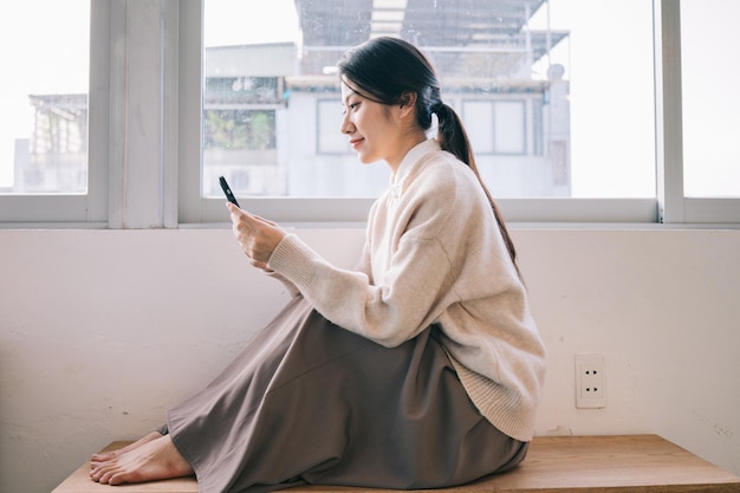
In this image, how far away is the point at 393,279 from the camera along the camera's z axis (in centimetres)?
102

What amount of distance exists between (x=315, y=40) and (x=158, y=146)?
0.46 metres

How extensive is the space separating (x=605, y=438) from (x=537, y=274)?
1.28 ft

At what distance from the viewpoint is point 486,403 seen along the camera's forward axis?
1027mm

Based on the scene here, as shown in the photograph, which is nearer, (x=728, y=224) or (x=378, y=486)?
(x=378, y=486)

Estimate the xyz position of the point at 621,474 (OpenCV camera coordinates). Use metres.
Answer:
(0.44, 0.40, 1.09)

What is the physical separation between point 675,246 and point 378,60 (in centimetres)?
83

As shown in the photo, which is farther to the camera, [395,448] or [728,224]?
[728,224]

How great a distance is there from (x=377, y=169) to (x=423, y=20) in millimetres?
389

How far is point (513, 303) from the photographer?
109 centimetres

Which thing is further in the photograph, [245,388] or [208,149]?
[208,149]

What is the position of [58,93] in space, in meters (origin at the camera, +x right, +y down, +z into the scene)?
(-0.75, -0.37, 1.50)

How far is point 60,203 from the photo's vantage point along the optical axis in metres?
1.47

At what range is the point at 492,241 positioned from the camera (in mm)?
1072

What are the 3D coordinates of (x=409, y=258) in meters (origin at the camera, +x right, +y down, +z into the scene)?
(0.06, 0.02, 1.02)

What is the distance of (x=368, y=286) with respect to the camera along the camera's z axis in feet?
3.42

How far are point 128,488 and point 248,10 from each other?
3.65ft

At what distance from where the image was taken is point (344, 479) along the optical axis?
100 centimetres

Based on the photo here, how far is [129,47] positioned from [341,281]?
812 millimetres

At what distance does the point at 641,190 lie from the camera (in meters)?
1.59

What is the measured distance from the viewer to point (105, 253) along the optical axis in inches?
54.7
